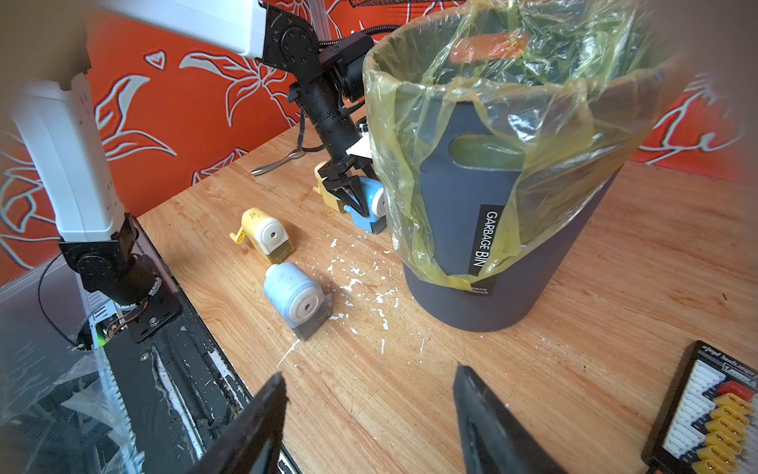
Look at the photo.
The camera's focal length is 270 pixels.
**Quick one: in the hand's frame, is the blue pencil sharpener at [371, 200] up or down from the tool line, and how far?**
down by 0.062m

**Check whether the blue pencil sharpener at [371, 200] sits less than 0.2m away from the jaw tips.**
nope

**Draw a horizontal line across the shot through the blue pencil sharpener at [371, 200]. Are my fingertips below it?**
yep

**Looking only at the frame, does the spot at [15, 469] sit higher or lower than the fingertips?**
lower

